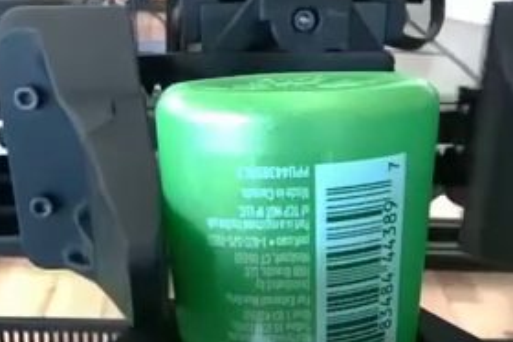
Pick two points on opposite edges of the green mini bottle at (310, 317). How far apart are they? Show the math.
Actual size ≈ 3.5 cm
Opposite edges: (178, 317), (416, 317)
Size in pixels = 416 − 178 = 238 px
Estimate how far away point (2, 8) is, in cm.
13.1
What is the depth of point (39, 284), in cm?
53.4
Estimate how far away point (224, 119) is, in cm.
7.2
